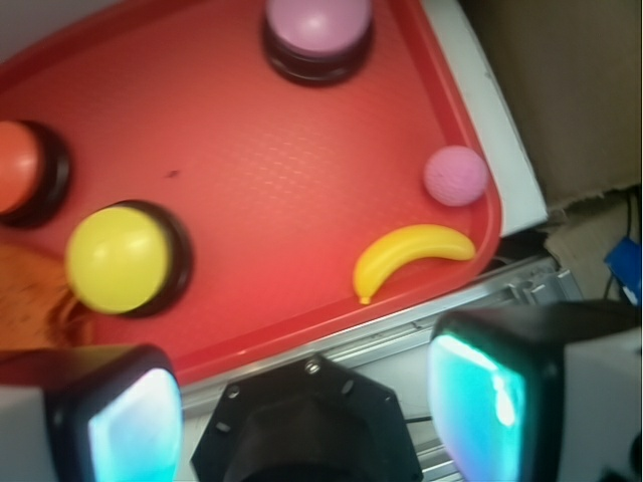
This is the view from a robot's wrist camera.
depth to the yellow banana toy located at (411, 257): 23 centimeters.
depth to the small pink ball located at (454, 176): 22 centimeters.
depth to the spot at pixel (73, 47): 25 centimeters.
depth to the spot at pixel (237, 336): 25 centimeters.
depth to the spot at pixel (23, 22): 23 centimeters.
